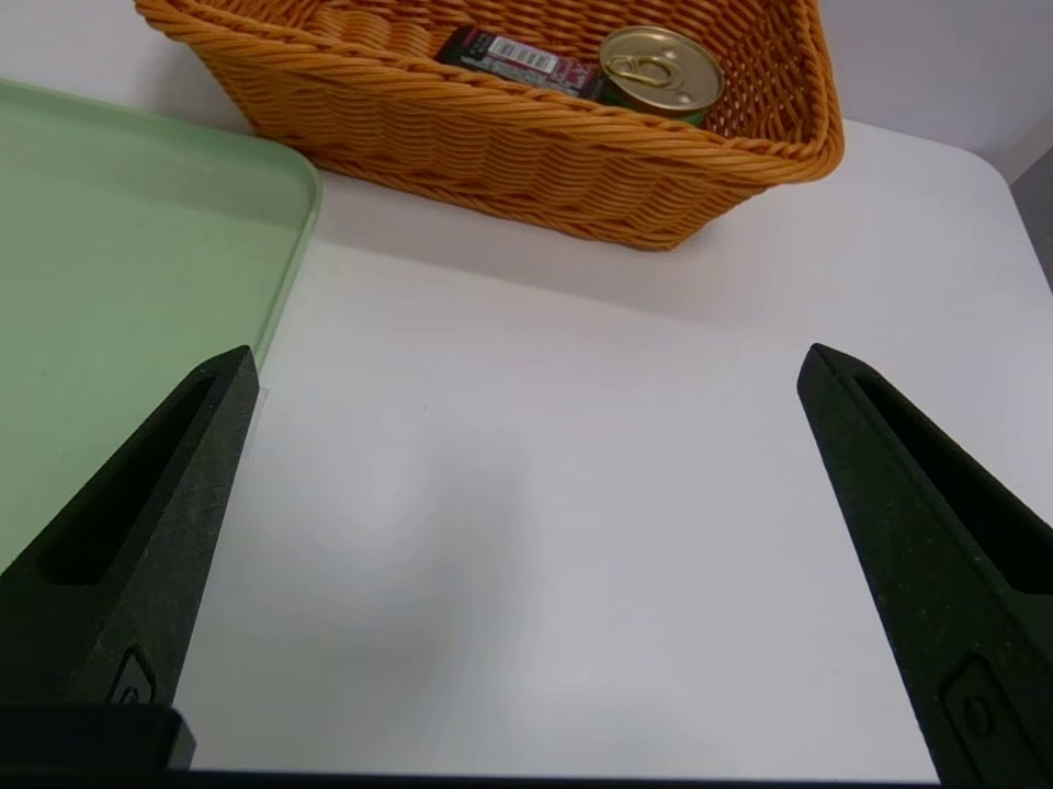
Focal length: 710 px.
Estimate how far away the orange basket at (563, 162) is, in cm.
31.2
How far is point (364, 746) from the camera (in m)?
0.222
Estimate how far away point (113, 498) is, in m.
0.085
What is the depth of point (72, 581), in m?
0.077
